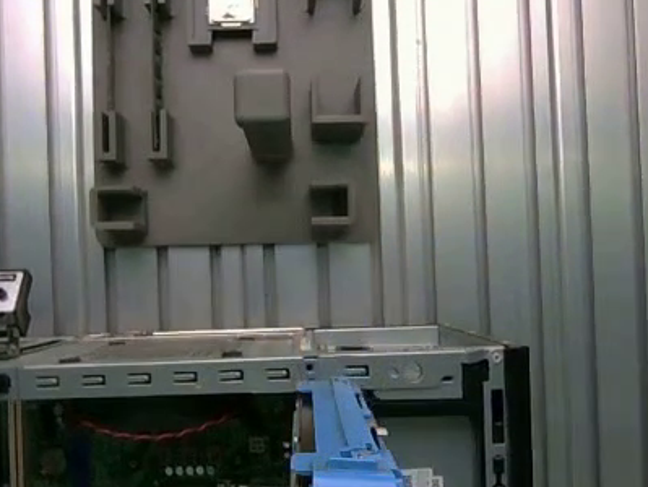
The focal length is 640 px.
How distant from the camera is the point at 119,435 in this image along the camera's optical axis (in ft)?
1.472

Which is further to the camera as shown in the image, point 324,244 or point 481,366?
point 324,244

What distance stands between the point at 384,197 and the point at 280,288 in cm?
10.3

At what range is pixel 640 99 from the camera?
0.498 metres

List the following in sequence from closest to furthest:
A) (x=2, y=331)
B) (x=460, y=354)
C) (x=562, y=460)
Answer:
(x=460, y=354), (x=2, y=331), (x=562, y=460)

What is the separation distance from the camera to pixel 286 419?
45.1 cm

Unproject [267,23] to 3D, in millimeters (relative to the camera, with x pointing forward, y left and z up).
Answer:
(474, 41, 160)

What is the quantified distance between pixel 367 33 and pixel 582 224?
217 millimetres

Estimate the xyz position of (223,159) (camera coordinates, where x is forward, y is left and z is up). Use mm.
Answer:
(477, 74, 61)

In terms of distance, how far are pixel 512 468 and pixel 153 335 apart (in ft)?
0.863

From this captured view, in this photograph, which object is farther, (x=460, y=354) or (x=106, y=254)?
(x=106, y=254)

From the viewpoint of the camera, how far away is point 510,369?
12.20 inches

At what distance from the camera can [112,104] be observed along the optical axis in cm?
46.7

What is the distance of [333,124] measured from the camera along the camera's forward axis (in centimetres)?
44.4

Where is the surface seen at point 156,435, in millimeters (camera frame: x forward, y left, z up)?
(450, 120, -138)

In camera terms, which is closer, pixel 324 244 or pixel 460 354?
pixel 460 354

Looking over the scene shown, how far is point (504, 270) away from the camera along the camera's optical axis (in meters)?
0.486

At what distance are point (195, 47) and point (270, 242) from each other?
0.151 metres

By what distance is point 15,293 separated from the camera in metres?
0.345

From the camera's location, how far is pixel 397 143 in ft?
1.615

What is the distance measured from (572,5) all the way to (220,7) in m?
0.267

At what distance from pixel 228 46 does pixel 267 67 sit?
3.3 centimetres

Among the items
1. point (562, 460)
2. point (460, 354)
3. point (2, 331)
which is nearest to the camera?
point (460, 354)
